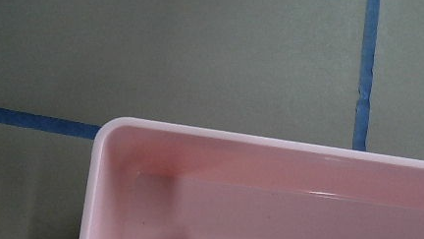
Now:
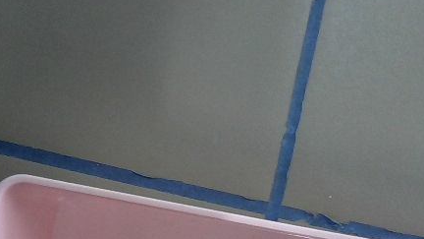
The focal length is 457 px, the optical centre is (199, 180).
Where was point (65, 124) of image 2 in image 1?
[133, 100]
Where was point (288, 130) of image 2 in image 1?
[361, 96]
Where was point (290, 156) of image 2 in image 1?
[366, 122]
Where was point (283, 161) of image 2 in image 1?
[359, 128]
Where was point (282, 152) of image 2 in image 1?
[357, 119]
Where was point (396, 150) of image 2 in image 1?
out of view
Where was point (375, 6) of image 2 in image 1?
out of view
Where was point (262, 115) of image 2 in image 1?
[334, 82]
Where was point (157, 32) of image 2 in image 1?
[221, 5]
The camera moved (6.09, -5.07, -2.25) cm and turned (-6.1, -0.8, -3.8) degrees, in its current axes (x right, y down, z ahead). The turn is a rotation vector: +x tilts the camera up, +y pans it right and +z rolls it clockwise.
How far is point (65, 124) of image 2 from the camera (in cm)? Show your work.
Match in image 1: (133, 100)
Lens distortion: small
Without the rotation = (133, 100) rotated by (6.1, 0.8, 3.8) degrees = (145, 45)
Shift in x = 145 - 65 = 80 px
Pixels from centre = 145 - 199 = -54 px
Depth = (focal length × move right - pixels from centre × move ahead) / shift = (457 × 6.09 - (-54) × (-2.25)) / 80 = (2783.13 - 121.5) / 80 = 2661.63 / 80 = 33.3 cm
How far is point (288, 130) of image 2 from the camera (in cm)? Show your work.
Match in image 1: (361, 96)
Lens distortion: small
Without the rotation = (361, 96) rotated by (6.1, 0.8, 3.8) degrees = (379, 56)
Shift in x = 379 - 288 = 91 px
Pixels from centre = 379 - 199 = 180 px
Depth = (focal length × move right - pixels from centre × move ahead) / shift = (457 × 6.09 - 180 × (-2.25)) / 91 = (2783.13 - (-405)) / 91 = 3188.13 / 91 = 35.0 cm
